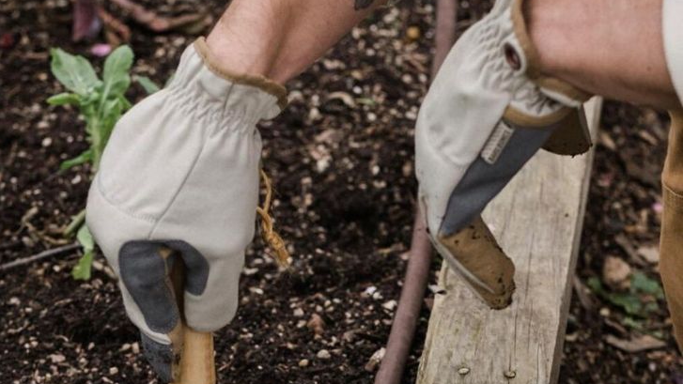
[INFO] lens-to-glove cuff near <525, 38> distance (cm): 117
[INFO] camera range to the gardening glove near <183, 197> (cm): 125
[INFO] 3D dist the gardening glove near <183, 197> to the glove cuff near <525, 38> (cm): 22
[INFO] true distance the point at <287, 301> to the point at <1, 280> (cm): 23
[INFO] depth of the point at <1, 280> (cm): 168
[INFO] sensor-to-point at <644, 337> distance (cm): 179
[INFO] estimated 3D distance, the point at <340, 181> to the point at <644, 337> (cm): 29
